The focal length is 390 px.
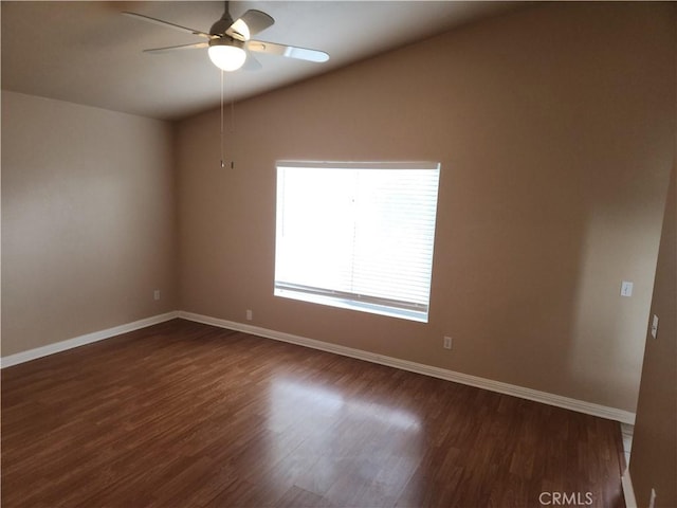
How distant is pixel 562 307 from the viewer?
3.27 metres

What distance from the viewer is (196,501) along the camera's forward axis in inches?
84.2

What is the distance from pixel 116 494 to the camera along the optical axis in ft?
7.09

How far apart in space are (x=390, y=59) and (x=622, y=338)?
3.12m

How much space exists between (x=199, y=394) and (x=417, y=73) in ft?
11.3

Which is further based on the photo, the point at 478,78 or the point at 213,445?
the point at 478,78

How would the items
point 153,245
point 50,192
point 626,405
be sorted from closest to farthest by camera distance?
point 626,405 → point 50,192 → point 153,245

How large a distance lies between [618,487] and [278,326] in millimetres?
3342

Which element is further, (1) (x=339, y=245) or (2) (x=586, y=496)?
(1) (x=339, y=245)

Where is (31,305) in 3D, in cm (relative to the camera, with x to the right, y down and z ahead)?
(-295, 49, 377)

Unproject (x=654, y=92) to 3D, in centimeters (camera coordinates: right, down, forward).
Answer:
(230, -118, 287)

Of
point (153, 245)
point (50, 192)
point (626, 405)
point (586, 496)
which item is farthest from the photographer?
point (153, 245)

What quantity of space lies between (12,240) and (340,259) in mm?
3072

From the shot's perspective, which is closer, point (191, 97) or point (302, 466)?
point (302, 466)

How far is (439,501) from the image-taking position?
2207mm

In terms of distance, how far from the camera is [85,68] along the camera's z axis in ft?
10.4

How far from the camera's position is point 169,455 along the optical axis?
8.23ft

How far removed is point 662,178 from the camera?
2.89m

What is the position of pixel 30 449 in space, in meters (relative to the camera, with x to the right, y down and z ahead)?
(-1.96, 1.24, 2.51)

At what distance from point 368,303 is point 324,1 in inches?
108

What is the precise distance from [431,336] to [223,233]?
9.04 ft

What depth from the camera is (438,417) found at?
308 centimetres

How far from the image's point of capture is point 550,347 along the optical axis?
3336mm
